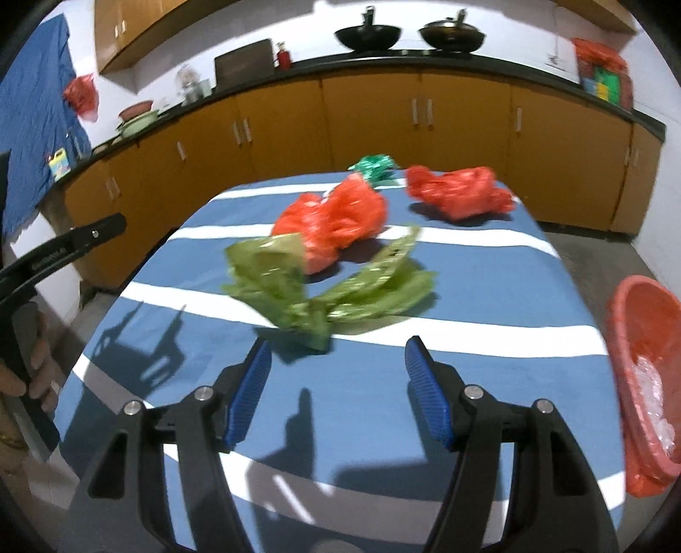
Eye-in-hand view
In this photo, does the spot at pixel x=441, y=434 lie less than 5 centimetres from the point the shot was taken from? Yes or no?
no
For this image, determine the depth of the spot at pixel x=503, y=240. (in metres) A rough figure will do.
0.25 metres
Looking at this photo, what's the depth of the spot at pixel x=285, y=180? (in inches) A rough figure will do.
18 inches
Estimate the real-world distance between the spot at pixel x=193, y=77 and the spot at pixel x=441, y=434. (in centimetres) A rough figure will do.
186 centimetres
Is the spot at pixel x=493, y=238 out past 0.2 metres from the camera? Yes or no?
yes
